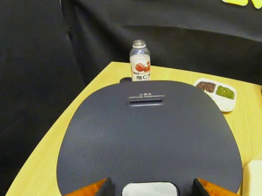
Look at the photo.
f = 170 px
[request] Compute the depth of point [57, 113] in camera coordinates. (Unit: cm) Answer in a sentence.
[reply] In camera coordinates, point [57, 113] has a depth of 90.7 centimeters.
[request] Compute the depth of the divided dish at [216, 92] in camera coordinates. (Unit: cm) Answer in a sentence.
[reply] In camera coordinates, the divided dish at [216, 92] has a depth of 48.9 centimeters.
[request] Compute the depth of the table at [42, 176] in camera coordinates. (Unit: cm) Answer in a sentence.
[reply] In camera coordinates, the table at [42, 176] has a depth of 32.5 centimeters.
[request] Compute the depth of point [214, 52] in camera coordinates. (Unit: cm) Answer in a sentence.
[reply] In camera coordinates, point [214, 52] has a depth of 61.9 centimeters.
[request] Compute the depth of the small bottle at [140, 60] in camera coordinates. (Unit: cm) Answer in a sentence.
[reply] In camera coordinates, the small bottle at [140, 60] has a depth of 47.1 centimeters.
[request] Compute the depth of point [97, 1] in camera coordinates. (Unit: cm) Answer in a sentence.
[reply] In camera coordinates, point [97, 1] has a depth of 63.8 centimeters.
